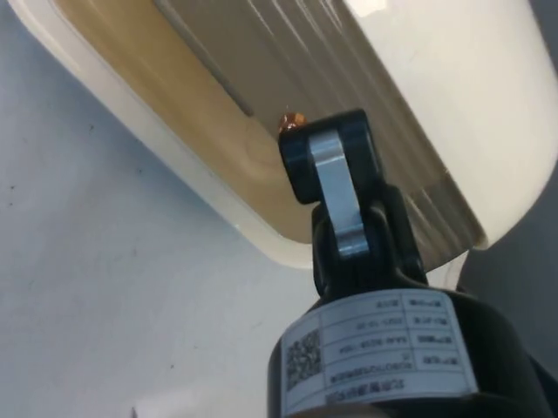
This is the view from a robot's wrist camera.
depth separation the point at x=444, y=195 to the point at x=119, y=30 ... 15.2cm
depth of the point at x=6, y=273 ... 50.7cm
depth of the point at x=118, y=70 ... 33.8cm
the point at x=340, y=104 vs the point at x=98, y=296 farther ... The point at x=98, y=296
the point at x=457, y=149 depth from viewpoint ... 26.9cm
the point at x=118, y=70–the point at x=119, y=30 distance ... 12.0cm
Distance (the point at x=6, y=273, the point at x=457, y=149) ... 43.1cm
